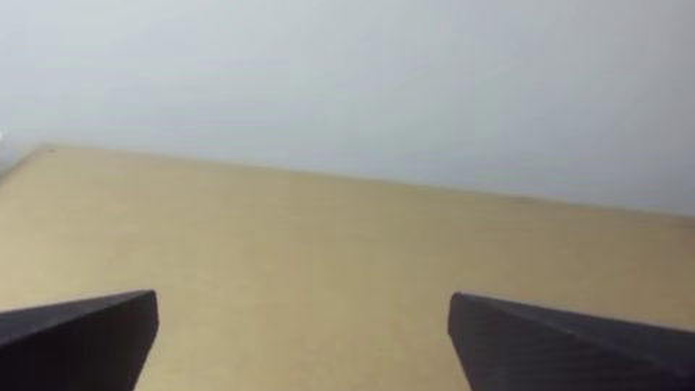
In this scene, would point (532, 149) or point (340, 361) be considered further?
point (532, 149)

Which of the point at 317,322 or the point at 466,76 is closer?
the point at 317,322

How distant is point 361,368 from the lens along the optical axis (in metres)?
0.28

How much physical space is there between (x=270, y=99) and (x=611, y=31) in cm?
53.0

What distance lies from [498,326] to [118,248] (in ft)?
1.07

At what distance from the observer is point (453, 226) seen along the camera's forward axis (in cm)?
49.1

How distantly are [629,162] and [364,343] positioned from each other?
0.67 m

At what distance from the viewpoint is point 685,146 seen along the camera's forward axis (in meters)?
0.76

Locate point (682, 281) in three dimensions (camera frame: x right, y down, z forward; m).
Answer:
(0.373, 0.097, 0.457)

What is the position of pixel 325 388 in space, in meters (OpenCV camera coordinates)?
(-0.011, 0.108, 0.264)

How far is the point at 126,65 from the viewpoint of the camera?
1.990ft

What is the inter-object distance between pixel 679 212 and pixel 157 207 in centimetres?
91.1

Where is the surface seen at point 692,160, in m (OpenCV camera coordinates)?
(0.655, -0.060, 0.777)

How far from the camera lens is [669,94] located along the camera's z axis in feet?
2.36

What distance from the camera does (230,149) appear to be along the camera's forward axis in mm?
669

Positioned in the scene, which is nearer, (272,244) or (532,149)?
(272,244)

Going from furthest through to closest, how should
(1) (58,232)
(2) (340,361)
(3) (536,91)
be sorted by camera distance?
1. (3) (536,91)
2. (1) (58,232)
3. (2) (340,361)

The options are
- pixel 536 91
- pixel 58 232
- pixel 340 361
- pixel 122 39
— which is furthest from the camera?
pixel 536 91

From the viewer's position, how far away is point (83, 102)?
618mm

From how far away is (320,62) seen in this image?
0.64 metres

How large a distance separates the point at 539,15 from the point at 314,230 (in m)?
0.47

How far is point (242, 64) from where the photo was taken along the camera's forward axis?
626 millimetres

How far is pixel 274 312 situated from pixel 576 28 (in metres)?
0.61
